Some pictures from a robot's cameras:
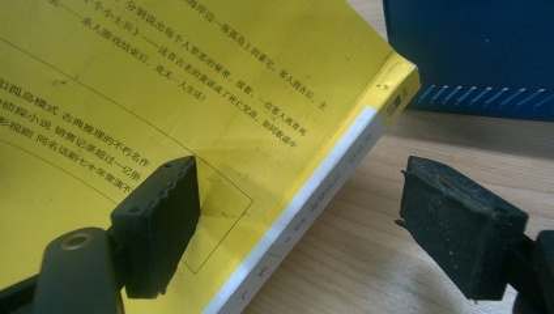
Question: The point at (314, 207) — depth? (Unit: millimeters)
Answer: 107 mm.

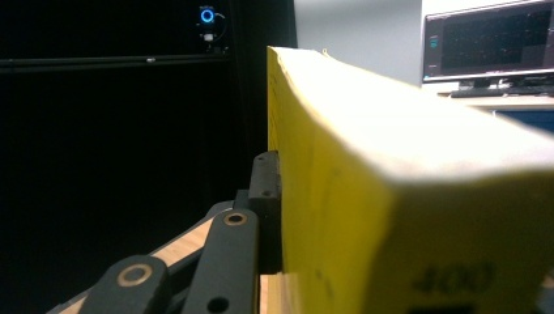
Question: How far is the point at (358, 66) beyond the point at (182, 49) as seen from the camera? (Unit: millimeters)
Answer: 330 mm.

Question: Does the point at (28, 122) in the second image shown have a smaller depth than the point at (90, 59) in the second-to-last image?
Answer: No.

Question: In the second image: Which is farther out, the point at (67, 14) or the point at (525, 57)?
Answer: The point at (525, 57).

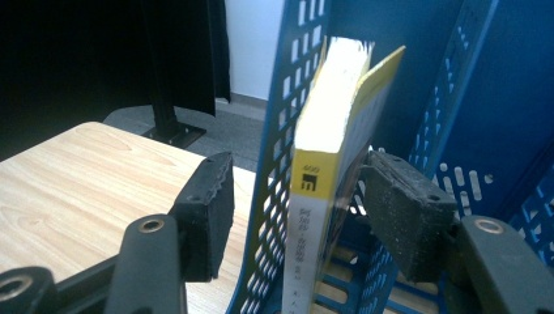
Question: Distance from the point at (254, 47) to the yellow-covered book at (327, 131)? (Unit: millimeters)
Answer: 1776 mm.

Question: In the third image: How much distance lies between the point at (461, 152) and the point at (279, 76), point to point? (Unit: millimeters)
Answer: 164 mm.

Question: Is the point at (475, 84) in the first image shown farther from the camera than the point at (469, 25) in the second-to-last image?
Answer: No.

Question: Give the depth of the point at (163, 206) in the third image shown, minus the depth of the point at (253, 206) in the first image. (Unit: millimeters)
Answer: 260 mm.

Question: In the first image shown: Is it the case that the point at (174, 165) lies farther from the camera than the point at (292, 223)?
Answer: No.

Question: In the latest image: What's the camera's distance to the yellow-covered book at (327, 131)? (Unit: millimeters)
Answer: 97 mm.

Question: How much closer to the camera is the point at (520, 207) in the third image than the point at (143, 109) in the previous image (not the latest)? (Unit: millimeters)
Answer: 1070 mm.

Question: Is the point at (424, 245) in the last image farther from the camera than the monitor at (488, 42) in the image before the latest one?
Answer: No.

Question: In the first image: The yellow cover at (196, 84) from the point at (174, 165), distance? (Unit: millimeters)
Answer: 39 mm.

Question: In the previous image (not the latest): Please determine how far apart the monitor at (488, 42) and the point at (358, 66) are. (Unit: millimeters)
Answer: 652 mm.

